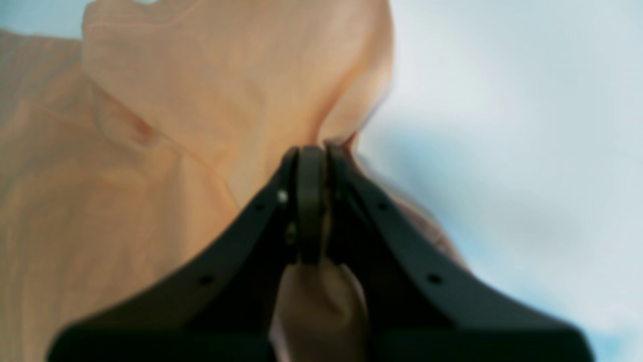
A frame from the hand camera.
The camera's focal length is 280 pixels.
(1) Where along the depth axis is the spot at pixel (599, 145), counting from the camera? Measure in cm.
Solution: 11
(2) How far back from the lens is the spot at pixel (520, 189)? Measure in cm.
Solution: 12
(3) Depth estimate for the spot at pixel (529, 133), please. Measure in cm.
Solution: 12
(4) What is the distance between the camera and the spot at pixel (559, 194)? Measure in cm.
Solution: 11
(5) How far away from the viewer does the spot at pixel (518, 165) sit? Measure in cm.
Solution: 12
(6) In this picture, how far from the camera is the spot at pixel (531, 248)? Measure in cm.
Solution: 11
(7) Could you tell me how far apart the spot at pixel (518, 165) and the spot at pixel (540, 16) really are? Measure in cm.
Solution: 7
